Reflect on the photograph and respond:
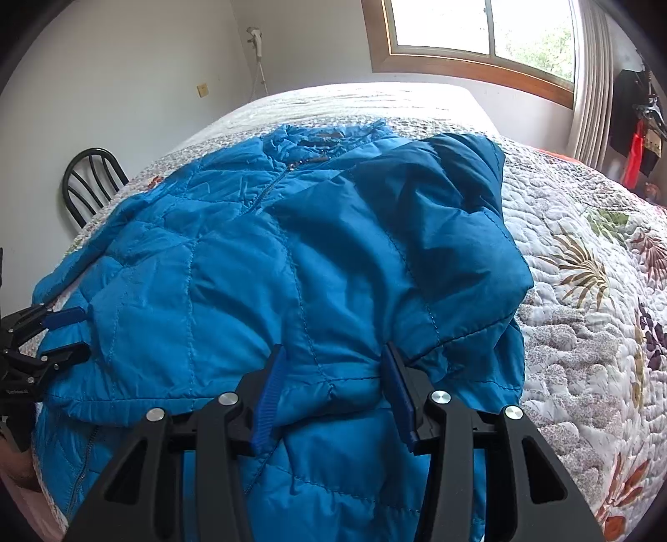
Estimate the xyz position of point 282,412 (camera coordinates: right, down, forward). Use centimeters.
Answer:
(-2.1, 5.2, 9.3)

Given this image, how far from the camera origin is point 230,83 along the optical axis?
1.332 m

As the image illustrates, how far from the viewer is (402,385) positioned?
8.2 centimetres

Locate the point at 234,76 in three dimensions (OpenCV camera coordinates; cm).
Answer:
(-73.5, -154.6, 133.4)

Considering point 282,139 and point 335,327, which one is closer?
point 335,327

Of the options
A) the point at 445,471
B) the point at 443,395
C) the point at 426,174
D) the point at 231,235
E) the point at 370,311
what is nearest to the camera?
the point at 445,471

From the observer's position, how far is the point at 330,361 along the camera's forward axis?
4.16 inches

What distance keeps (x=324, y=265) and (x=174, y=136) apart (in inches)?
63.77

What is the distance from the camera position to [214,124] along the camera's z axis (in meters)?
0.781

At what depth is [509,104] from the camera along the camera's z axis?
1.065 metres

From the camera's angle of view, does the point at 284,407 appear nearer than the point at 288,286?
Yes

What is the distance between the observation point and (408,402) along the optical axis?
74 millimetres

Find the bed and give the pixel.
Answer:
(584, 355)

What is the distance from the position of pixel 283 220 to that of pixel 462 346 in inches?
5.30

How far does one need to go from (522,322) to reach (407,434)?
0.377 ft

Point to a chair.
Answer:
(89, 183)

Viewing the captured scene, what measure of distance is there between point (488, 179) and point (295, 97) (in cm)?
91.4

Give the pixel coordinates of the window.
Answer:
[487,25]

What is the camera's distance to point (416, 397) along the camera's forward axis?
7.5 cm

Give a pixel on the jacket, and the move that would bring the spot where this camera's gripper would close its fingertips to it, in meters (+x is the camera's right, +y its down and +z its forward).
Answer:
[259,267], offset (-0.044, -0.046, 0.014)

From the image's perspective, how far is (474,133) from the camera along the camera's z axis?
1.001ft
